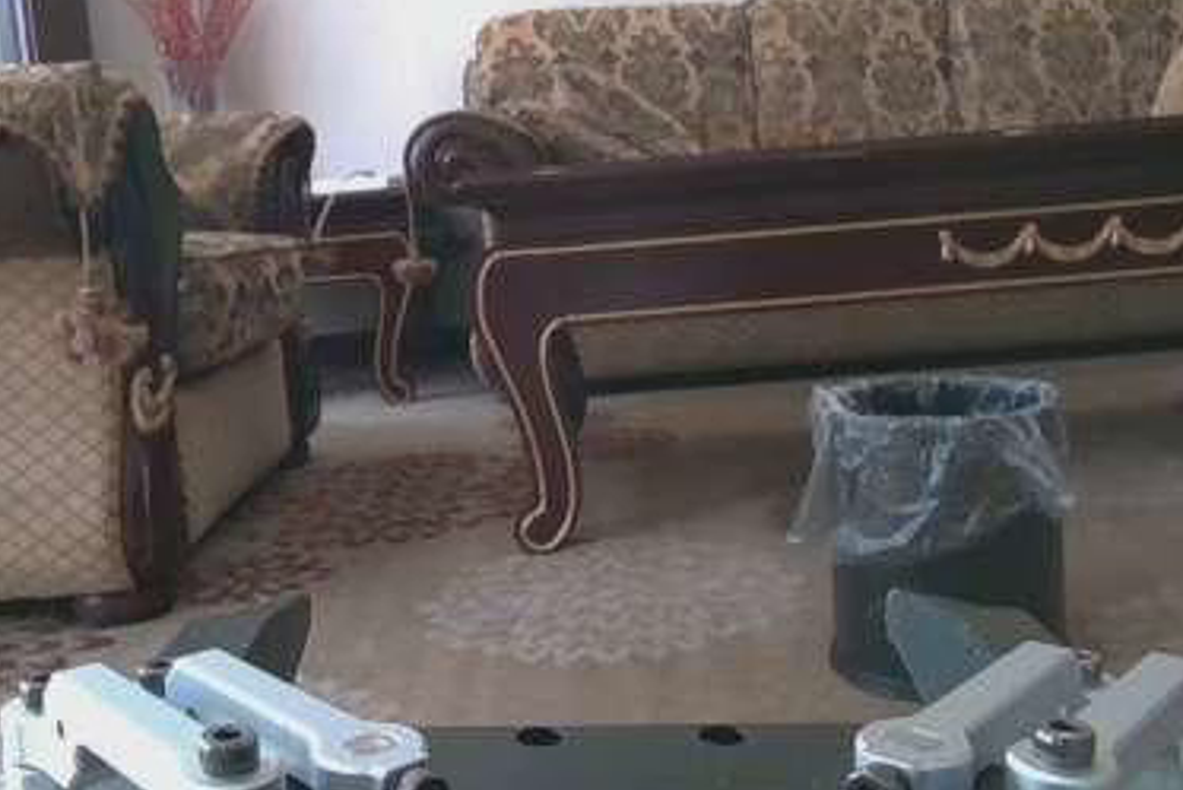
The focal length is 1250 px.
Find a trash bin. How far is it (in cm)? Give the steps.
Position in the image: (937, 487)
Endpoints: (791, 536), (1060, 536)
Size in the image = 1060 - 791 = 269 px
Physical size ≈ 23.3 cm
Depth = focal length × physical size / size in the image = 1250 × 23.3 / 269 = 108.3 cm
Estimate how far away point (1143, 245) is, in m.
1.614
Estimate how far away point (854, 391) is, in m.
1.254
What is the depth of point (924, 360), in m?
2.765
